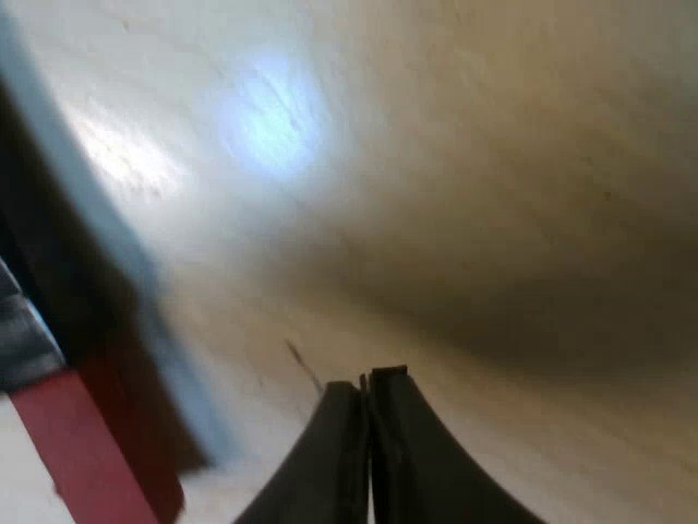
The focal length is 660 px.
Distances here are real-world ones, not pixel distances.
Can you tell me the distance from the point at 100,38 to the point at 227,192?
0.042 meters

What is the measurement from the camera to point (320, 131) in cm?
15.0

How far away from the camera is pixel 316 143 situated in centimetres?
15.1

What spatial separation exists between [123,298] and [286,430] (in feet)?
0.176

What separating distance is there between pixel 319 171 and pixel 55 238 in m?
0.064

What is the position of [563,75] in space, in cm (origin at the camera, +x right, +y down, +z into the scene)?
(4.4, -4.3, 14.5)

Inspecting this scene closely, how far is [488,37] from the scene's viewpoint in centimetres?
14.3

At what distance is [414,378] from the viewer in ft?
0.559

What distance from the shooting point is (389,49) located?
0.144 meters

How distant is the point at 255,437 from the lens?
17.7 centimetres

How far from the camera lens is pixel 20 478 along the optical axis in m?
0.184

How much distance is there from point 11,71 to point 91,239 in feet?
0.133

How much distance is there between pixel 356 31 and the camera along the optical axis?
0.143 m

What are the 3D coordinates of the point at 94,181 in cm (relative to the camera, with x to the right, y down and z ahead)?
(-6.1, -2.1, 15.6)

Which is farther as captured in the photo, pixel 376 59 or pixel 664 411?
pixel 664 411

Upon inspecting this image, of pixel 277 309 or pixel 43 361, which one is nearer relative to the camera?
pixel 43 361
